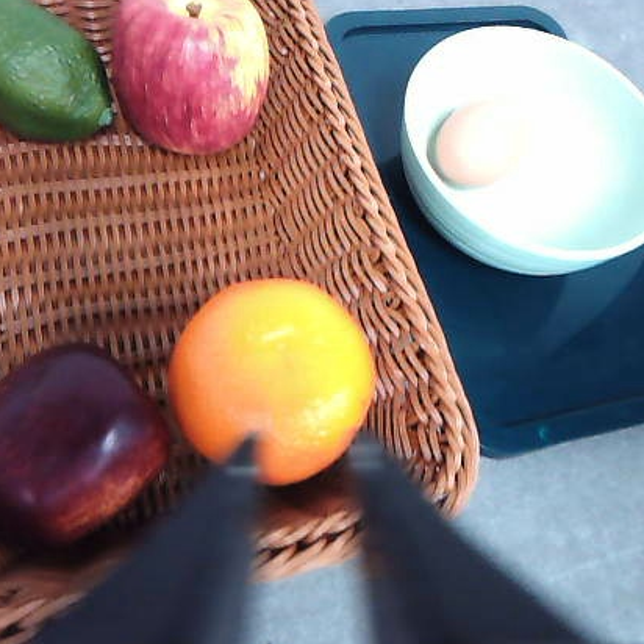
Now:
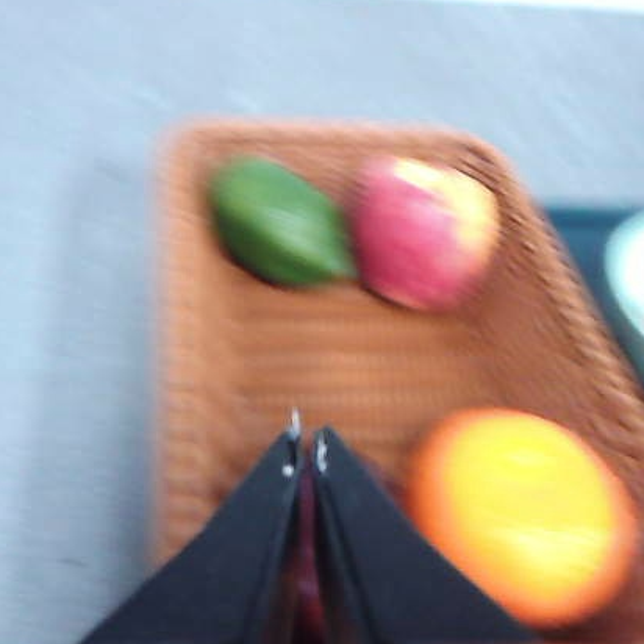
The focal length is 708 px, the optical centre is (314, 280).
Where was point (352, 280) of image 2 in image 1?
[118, 124]
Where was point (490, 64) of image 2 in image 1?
out of view
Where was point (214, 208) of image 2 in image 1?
out of view
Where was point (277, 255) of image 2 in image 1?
[13, 107]
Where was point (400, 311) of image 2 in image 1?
[176, 157]
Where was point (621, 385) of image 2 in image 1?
[390, 236]
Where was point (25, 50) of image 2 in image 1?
out of view
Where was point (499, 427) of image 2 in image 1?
[257, 301]
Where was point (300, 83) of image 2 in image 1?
out of view
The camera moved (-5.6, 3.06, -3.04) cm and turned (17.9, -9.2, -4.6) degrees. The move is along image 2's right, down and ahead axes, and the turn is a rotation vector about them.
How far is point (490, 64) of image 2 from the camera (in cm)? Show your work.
Same point in image 1: out of view, so can't triangulate
Depth by eye ≈ 63.0 cm
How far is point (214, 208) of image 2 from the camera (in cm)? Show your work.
Same point in image 1: out of view, so can't triangulate
Depth by eye ≈ 37.3 cm
